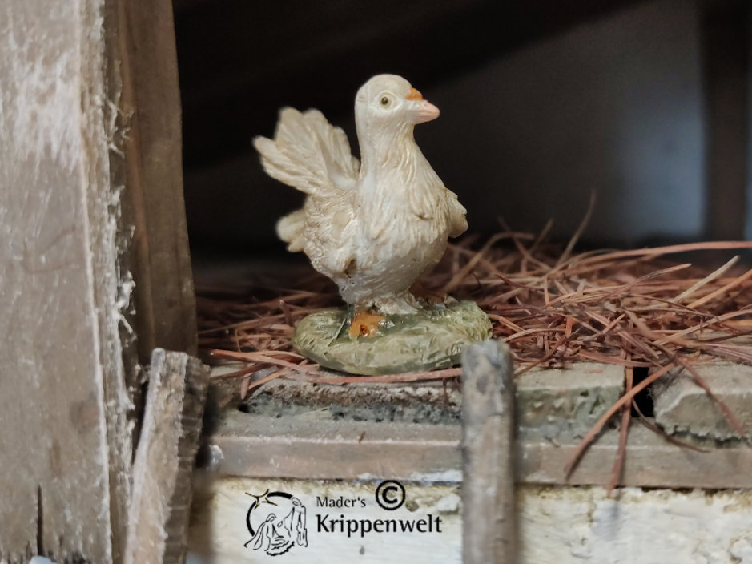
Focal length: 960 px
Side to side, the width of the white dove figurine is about 19mm.
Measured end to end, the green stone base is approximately 16mm.
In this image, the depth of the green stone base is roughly 80mm.
